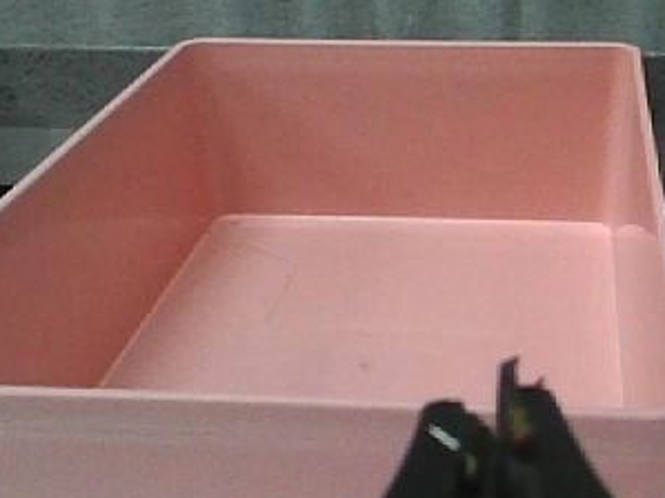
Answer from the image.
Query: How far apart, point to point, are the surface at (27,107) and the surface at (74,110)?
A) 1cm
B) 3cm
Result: B)
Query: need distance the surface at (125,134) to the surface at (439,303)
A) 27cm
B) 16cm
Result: B)
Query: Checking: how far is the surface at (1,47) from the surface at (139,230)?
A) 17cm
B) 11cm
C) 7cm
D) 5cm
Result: A)
